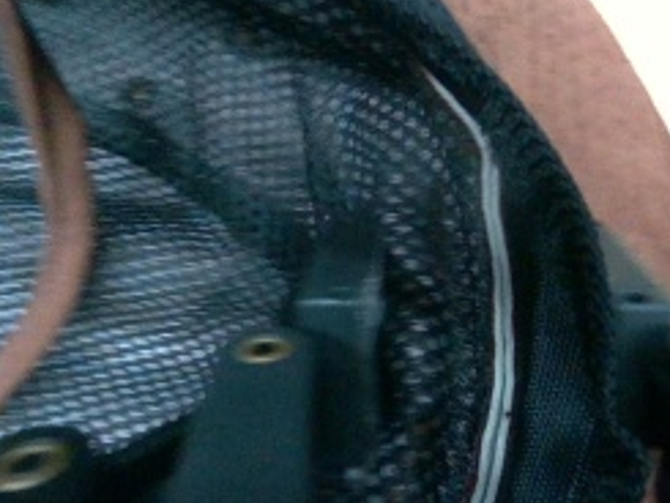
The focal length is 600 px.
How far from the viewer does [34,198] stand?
107 millimetres

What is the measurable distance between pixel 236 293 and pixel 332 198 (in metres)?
0.024

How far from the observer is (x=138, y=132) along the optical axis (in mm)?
104

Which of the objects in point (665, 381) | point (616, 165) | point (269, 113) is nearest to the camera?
point (665, 381)

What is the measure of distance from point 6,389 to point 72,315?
0.047 feet

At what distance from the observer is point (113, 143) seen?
4.20 inches

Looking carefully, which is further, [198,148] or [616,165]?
[616,165]

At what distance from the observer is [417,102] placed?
0.290ft

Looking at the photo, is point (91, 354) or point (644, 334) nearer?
point (644, 334)

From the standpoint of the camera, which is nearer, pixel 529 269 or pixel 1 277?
pixel 529 269

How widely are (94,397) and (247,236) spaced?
0.035 m

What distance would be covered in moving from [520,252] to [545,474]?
0.030m

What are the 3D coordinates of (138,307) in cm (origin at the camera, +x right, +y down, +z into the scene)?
(-3.2, 0.9, 10.3)

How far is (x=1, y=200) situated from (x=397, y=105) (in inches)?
2.75

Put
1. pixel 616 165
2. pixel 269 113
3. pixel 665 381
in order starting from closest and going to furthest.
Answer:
pixel 665 381
pixel 269 113
pixel 616 165

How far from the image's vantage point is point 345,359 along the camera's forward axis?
0.077m

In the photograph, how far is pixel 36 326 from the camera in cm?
10.2

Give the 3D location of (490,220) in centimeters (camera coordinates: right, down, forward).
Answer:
(2.3, -0.5, 8.6)

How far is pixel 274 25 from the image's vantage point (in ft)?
0.302

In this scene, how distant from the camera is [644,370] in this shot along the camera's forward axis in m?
0.072

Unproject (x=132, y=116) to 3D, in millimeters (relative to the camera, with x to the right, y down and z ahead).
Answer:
(-33, -23, 102)

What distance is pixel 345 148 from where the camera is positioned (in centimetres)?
9.5
